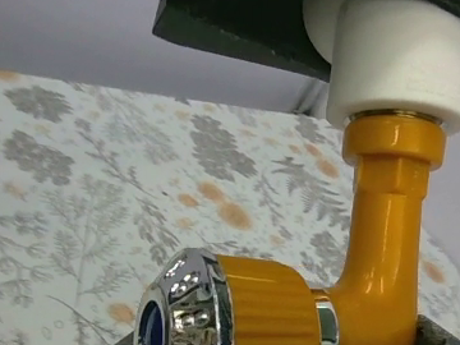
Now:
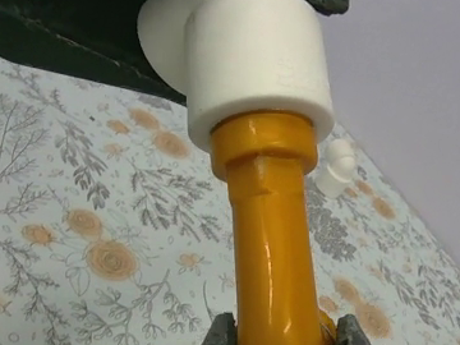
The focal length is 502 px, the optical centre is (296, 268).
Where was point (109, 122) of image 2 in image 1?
[179, 196]
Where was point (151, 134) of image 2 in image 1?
[217, 207]
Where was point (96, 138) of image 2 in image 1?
[169, 213]
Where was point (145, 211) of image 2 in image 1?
hidden
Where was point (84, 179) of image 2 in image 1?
[160, 255]
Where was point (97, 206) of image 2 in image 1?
hidden
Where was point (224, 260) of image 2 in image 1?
hidden
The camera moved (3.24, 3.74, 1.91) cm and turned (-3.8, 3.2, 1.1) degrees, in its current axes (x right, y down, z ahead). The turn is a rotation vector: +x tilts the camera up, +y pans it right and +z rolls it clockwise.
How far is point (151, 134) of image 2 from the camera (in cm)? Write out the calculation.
Match in image 1: (217, 207)
Lens distortion: small
Without the rotation = (217, 207) rotated by (3.8, -3.2, -1.1) degrees = (185, 174)
Shift in y = 174 - 134 = 40 px
Pixels from centre = 174 - 268 = -94 px
Depth = (focal length · move down - pixels from centre · move ahead) / shift = (502 · 3.74 - (-94) · 1.91) / 40 = (1877.48 - (-179.54)) / 40 = 2057.02 / 40 = 51.4 cm
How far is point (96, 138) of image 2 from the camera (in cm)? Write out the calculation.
Match in image 1: (169, 213)
Lens distortion: small
Without the rotation = (169, 213) rotated by (3.8, -3.2, -1.1) degrees = (136, 181)
Shift in y = 181 - 138 = 43 px
Pixels from centre = 181 - 268 = -87 px
Depth = (focal length · move down - pixels from centre · move ahead) / shift = (502 · 3.74 - (-87) · 1.91) / 43 = (1877.48 - (-166.17)) / 43 = 2043.65 / 43 = 47.5 cm
